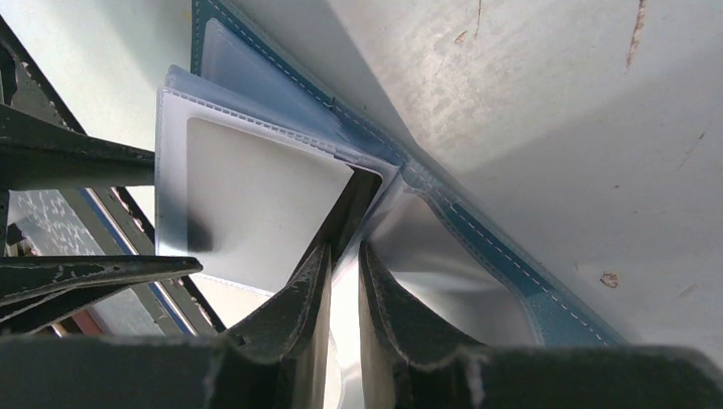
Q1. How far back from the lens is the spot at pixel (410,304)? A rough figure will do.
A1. 0.09 meters

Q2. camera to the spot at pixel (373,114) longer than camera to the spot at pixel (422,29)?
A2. yep

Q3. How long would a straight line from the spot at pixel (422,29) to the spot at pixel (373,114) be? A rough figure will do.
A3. 0.03 meters

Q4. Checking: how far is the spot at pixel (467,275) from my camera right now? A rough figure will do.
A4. 0.13 meters

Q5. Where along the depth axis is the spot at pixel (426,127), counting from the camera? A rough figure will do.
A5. 0.11 meters

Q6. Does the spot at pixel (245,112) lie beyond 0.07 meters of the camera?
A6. yep

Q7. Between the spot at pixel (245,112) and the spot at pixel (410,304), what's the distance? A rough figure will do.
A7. 0.06 meters

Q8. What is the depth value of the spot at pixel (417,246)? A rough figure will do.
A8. 0.13 meters

